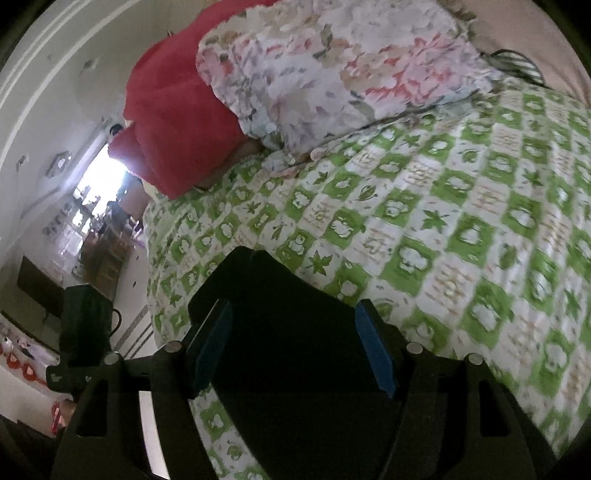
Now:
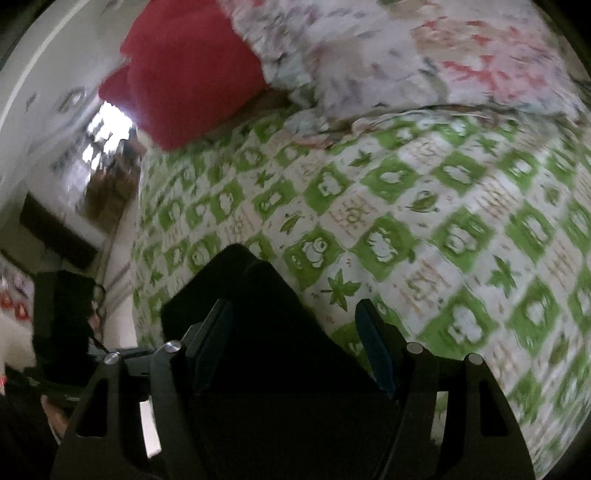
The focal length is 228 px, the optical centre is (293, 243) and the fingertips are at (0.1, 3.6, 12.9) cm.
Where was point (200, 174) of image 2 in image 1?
[201, 214]
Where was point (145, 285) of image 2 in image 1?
[166, 308]
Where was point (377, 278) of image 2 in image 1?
[341, 248]
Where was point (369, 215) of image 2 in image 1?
[330, 211]
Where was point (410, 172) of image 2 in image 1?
[356, 177]
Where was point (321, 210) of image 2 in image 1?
[298, 217]
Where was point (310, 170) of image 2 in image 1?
[285, 193]
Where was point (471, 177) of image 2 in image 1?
[400, 166]
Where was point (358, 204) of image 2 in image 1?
[322, 207]
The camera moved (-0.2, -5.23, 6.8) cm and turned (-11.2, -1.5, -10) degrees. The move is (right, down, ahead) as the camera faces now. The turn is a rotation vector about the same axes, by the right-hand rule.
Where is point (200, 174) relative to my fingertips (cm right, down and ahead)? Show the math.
Match in image 1: (201, 214)
Lens distortion: too large to triangulate
Depth by eye ≈ 30.5 cm
Right of the camera ≈ -13.8 cm
Down from the camera ≈ -10.2 cm
Offset = (right, down, depth) - fingertips = (-13.8, -10.2, 30.5) - (0.1, 3.6, 12.9) = (-13.9, -13.8, 17.6) cm
Between the fingers? no
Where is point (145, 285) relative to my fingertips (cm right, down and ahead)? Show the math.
Match in image 1: (166, 308)
Lens distortion: large, but it has little effect on this depth
With the camera's turn undone = (166, 308) rotated by (11.2, 1.5, 10) degrees = (172, 240)
Shift in y = 240 - 285 = -45 px
Pixels from centre = 240 - 243 = -3 px
Depth = (focal length * move down - pixels from centre * move ahead) / shift = (228 * (-5.23) - (-3) * 6.8) / (-45) = (-1192.44 - (-20.4)) / (-45) = -1172.04 / (-45) = 26.0 cm
Right of the camera ≈ -20.2 cm
Down from the camera ≈ 5.8 cm
Offset = (right, down, depth) - fingertips = (-20.2, 5.8, 26.0) - (0.1, 3.6, 12.9) = (-20.3, 2.2, 13.1) cm
Between the fingers? no
